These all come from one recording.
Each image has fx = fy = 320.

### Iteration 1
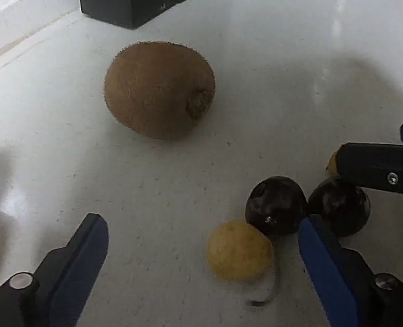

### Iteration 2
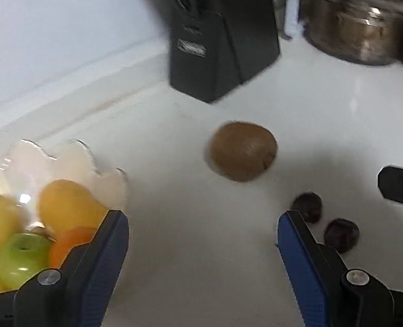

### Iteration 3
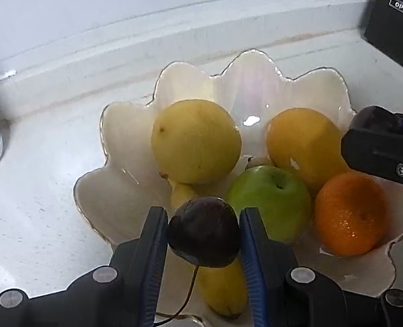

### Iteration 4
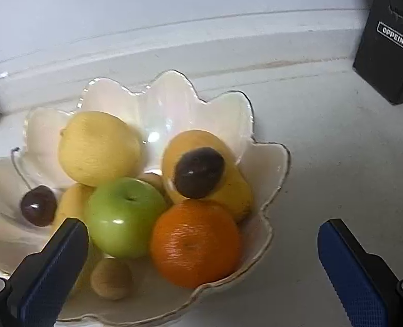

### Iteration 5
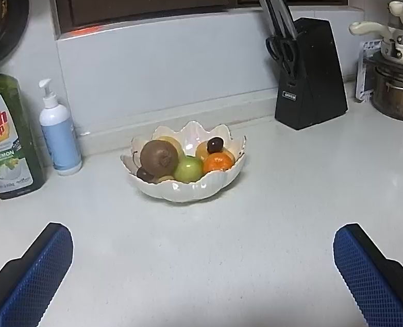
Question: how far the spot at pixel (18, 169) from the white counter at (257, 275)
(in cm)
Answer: 43.6

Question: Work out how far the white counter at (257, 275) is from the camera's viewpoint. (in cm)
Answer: 34.7

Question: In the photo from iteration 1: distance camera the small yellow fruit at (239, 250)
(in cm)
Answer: 12.5

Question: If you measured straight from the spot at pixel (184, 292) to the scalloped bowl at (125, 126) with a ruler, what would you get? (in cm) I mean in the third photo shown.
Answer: 10.9

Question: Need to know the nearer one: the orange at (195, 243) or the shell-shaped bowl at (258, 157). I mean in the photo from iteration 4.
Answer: orange

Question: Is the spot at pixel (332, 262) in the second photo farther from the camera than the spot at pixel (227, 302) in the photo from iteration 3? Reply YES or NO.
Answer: NO.

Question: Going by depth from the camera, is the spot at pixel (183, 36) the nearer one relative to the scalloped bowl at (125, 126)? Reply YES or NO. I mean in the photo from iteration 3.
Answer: NO.

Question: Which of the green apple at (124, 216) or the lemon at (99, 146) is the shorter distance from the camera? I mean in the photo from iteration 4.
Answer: green apple

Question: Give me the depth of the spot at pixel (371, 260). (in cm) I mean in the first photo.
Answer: 13.3

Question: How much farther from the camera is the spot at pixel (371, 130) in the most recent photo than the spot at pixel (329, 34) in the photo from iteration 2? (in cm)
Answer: 15.5

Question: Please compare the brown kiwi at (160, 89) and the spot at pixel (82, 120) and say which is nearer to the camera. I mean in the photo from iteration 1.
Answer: brown kiwi at (160, 89)

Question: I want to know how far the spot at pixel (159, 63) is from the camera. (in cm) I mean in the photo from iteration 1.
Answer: 15.3

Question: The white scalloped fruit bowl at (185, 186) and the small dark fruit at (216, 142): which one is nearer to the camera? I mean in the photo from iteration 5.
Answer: white scalloped fruit bowl

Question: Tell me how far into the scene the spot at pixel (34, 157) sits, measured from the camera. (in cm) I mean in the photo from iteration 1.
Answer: 18.3

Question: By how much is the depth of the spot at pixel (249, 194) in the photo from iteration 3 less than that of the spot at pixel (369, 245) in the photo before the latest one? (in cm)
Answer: 2.9

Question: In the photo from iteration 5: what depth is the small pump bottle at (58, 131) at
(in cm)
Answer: 52.9

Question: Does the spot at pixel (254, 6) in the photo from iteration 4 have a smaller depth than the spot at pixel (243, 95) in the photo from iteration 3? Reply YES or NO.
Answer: NO.

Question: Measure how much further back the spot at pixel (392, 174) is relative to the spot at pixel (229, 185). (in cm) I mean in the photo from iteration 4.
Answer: 4.7

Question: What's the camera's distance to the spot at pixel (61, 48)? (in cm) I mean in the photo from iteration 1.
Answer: 25.7

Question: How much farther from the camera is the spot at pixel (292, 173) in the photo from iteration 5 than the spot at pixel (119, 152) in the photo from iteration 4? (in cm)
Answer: 31.0

